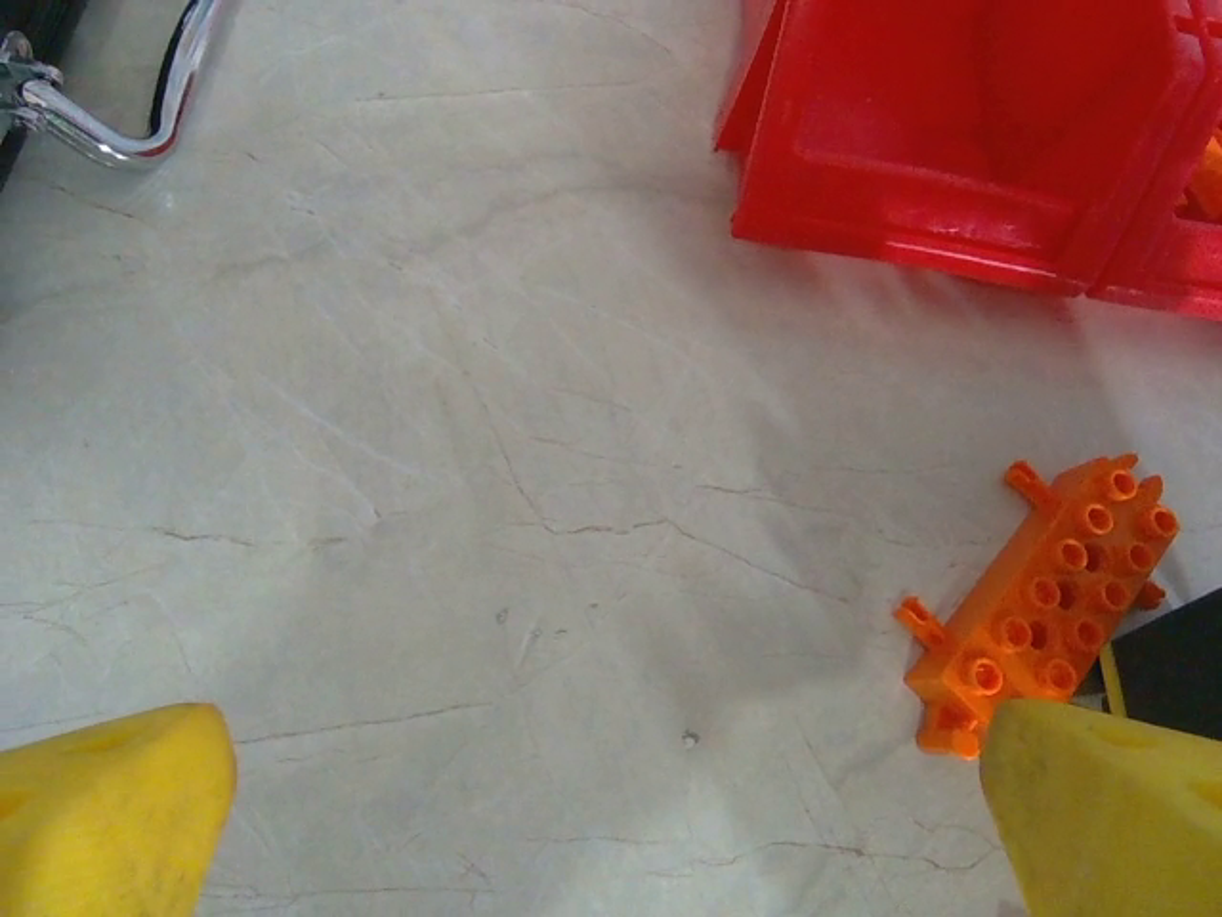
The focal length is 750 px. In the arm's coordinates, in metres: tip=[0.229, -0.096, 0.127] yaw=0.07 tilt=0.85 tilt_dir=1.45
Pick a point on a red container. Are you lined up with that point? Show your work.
Red container: at (978, 138)
Where the gripper would land, going straight down: (517, 750)
Error right in the picture ≈ 0.170 m
Error up in the picture ≈ 0.218 m
Picture right, in the arm's axes = (cos(yaw), sin(yaw)) = (cos(0.07), sin(0.07)) = (0.998, 0.070)
Picture up, in the arm's axes = (-sin(yaw), cos(yaw)) = (-0.070, 0.998)
Move = error right × picture right + error up × picture up = 0.170 × (0.998, 0.070) + 0.218 × (-0.070, 0.998) = (0.154, 0.229) m
Target = tip + move = (0.229, -0.096) + (0.154, 0.229) = (0.383, 0.133) m
Length of the move = √(0.154² + 0.229²) = 0.276 m
Lined up (within 0.02 m)? 0.276 ≥ 0.02, so no
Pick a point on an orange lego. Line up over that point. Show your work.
Orange lego: at (1045, 606)
Where the gripper would land, going straight down: (517, 750)
Error right in the picture ≈ 0.144 m
Error up in the picture ≈ 0.035 m
Picture right, in the arm's axes = (cos(yaw), sin(yaw)) = (cos(0.07), sin(0.07)) = (0.998, 0.070)
Picture up, in the arm's axes = (-sin(yaw), cos(yaw)) = (-0.070, 0.998)
Move = error right × picture right + error up × picture up = 0.144 × (0.998, 0.070) + 0.035 × (-0.070, 0.998) = (0.141, 0.045) m
Target = tip + move = (0.229, -0.096) + (0.141, 0.045) = (0.370, -0.051) m
Length of the move = √(0.141² + 0.045²) = 0.148 m
Lined up already (within 0.02 m)? 0.148 ≥ 0.02, so no
